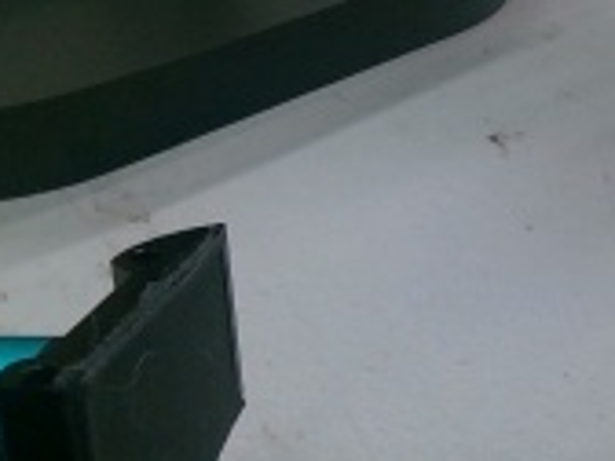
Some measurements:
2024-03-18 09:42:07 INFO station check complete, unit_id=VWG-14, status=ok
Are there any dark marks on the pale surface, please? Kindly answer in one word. Yes
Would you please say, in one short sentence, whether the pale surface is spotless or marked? The pale surface is marked with a few specks and smudges.
What's the length of the vector from the surface at (448, 173) to the point near (126, 122) in centimetres? Leave out the unit. 9.7
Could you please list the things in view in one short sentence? A black gripper finger, a dark object with a rounded corner, a small bit of teal and a pale, marked surface are in view.
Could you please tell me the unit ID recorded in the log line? VWG-14
